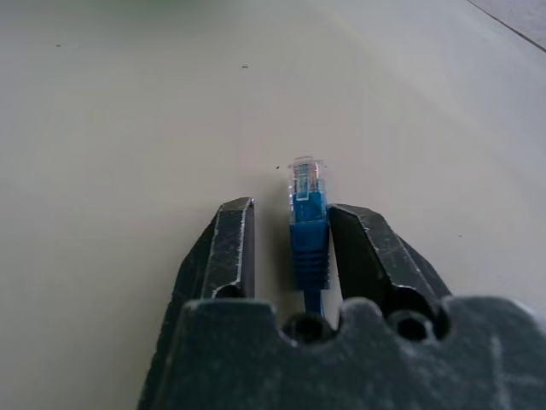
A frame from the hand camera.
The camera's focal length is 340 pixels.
the point at (431, 115) depth from viewpoint: 0.131 m
distance camera to the point at (232, 204): 0.101 m
depth to the point at (438, 243): 0.102 m
